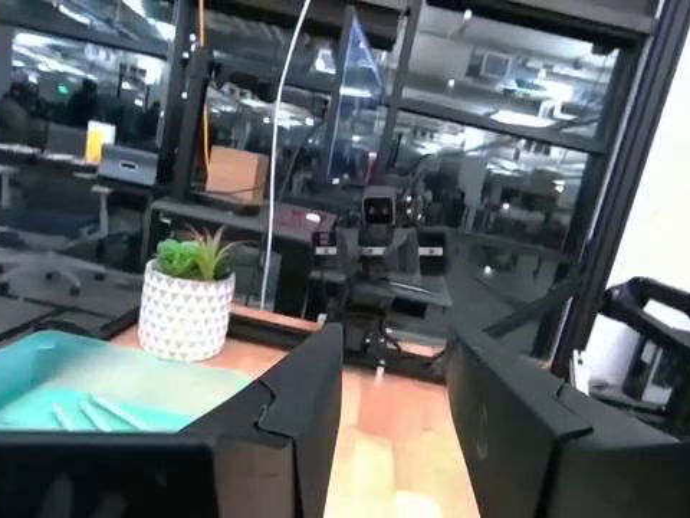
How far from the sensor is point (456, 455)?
59.1 centimetres

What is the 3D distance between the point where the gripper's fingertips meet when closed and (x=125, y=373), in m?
0.536

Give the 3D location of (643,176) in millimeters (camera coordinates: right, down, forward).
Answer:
(481, -134, 737)

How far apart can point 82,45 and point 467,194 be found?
2.899m

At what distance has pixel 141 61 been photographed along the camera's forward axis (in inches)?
126.54

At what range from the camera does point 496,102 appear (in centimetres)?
344.7

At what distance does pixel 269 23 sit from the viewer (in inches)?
135.55

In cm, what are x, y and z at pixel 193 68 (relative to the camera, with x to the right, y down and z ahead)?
(-38.8, -48.8, 120.0)

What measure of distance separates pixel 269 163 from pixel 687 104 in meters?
2.757

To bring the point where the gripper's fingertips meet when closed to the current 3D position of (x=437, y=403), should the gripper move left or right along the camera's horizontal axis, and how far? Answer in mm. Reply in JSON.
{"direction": "right", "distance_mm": 133}

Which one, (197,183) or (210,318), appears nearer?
(210,318)

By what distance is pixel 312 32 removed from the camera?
326.4 cm

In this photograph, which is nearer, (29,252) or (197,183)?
(197,183)

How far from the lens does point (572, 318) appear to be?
0.766 m

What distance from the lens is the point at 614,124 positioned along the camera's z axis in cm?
324.7

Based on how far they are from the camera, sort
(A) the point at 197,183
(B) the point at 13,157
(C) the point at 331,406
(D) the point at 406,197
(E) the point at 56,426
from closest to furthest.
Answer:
1. (C) the point at 331,406
2. (E) the point at 56,426
3. (D) the point at 406,197
4. (A) the point at 197,183
5. (B) the point at 13,157

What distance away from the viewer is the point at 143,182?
2043 mm

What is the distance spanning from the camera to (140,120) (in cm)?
326.1

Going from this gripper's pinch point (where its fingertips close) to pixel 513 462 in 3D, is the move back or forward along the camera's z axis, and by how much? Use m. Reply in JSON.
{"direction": "back", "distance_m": 0.038}

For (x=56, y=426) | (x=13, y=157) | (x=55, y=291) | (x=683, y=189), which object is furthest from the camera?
(x=55, y=291)

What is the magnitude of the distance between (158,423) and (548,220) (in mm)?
3487

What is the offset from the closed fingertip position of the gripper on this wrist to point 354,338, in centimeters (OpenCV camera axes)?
(0.4, 11.7, 69.2)

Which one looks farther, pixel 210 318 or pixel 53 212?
pixel 53 212

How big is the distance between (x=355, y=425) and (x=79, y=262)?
141.13 inches

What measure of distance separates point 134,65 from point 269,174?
2.398m

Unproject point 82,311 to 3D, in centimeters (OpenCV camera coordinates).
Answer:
(-170.8, 34.2, 304.7)

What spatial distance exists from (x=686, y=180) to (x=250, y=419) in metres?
3.542
